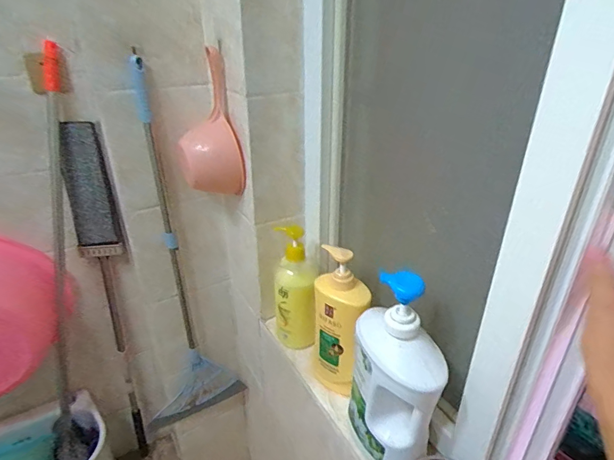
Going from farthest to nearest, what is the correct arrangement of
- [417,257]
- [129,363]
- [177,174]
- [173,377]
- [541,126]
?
[129,363] → [173,377] → [177,174] → [417,257] → [541,126]

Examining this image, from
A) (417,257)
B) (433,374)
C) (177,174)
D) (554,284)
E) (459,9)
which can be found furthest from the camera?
(177,174)

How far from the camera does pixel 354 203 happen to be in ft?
2.252

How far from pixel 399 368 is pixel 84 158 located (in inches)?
48.29

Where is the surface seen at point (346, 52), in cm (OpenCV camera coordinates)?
(5.9, -26.3, 57.5)

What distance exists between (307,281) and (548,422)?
0.396m

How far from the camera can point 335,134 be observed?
0.629 m

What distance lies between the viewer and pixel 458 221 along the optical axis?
0.693 meters

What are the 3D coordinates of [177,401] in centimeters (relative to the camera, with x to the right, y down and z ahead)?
(-36.4, 48.4, 109.5)

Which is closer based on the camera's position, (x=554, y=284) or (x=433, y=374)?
(x=554, y=284)

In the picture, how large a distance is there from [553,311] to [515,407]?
138mm

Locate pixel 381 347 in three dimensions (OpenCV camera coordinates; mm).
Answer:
(93, 148, 486)

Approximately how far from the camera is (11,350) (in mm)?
1039

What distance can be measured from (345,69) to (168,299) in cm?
71.8

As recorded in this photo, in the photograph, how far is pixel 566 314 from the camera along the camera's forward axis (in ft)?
1.221

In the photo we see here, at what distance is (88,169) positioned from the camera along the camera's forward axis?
1.277m

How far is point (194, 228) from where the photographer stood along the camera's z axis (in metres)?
0.949

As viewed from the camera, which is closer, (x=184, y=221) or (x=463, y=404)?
(x=463, y=404)

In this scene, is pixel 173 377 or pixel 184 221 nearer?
pixel 184 221

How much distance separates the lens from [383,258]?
72.7cm

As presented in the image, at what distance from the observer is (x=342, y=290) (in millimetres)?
583

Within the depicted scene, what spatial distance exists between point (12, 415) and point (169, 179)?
105.3 cm

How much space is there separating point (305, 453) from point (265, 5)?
126.2cm
